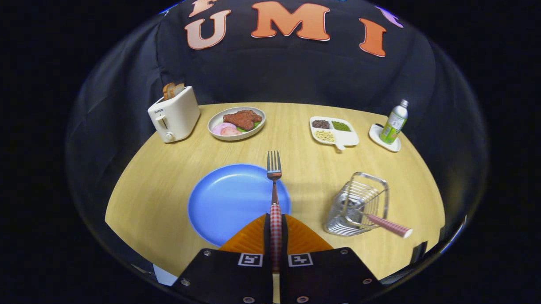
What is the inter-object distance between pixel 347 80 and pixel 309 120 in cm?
36.2

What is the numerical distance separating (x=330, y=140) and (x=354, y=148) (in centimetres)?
7.9

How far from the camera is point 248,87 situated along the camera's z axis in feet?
2.195

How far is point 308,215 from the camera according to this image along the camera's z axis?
0.799ft

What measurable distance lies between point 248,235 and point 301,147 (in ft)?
1.077

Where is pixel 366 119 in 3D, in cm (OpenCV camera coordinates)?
(41.3, -16.8, 51.4)

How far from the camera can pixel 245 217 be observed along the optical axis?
0.241 metres

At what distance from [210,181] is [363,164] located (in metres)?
0.384

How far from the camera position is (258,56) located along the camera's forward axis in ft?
1.740

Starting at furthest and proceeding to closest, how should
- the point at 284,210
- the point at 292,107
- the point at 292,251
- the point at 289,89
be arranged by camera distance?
the point at 289,89 > the point at 292,107 > the point at 284,210 > the point at 292,251

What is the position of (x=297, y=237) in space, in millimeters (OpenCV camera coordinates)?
(19, 71, 86)

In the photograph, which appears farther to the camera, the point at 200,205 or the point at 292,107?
the point at 292,107

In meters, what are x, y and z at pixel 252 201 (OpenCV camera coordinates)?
(-0.036, 0.110, 0.268)

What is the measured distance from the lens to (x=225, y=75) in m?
0.624

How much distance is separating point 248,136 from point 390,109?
0.824m

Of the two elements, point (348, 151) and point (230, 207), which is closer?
point (230, 207)

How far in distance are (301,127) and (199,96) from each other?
670 mm

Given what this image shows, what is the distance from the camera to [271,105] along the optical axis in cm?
60.7

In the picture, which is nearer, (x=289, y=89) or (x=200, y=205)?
(x=200, y=205)

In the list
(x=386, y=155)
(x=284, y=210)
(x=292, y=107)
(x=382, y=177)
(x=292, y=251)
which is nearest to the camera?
(x=292, y=251)

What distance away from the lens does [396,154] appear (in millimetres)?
344

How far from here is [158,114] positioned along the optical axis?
0.334 m

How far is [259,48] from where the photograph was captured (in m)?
0.495
